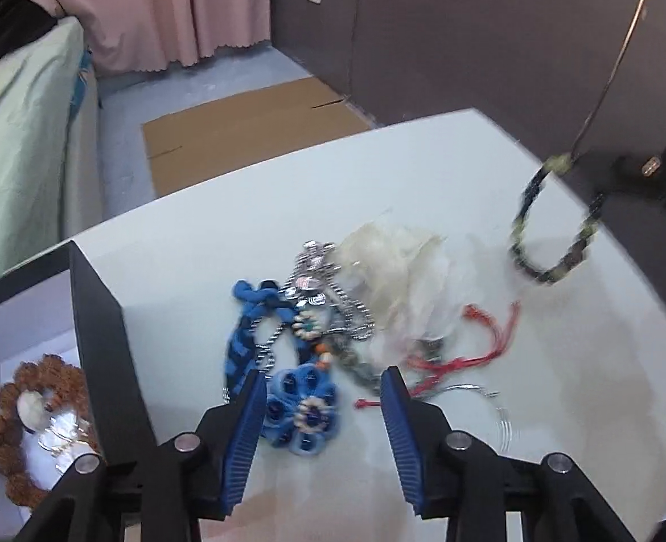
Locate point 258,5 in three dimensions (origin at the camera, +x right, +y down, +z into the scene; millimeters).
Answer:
(-317, -1164, 1186)

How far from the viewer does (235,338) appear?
0.541 feet

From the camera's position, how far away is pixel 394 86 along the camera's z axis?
89.7 centimetres

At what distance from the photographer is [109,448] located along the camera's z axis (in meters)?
0.083

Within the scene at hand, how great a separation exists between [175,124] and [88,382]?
1184 mm

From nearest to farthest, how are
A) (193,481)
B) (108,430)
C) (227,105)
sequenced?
(193,481) → (108,430) → (227,105)

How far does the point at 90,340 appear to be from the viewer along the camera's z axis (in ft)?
0.352

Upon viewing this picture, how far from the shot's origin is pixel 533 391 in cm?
16.0

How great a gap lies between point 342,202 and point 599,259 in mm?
204

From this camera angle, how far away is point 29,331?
13.5 cm

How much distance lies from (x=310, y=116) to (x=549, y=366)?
1083 millimetres

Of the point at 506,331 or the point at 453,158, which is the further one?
the point at 453,158

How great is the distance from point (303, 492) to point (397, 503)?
0.138 feet

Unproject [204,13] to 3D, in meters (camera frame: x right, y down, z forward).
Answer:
(-0.516, -1.062, 1.077)

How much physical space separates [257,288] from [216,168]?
0.831 metres

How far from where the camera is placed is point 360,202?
0.227 m

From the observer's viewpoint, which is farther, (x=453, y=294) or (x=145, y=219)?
(x=145, y=219)

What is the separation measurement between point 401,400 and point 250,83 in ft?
4.615

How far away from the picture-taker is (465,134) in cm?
28.5

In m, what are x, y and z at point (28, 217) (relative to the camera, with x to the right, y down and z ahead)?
(-0.324, -0.061, 0.266)

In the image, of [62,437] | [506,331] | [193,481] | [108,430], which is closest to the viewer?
[193,481]

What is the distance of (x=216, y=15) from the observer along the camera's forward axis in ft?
3.710

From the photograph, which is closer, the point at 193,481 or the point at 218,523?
the point at 193,481
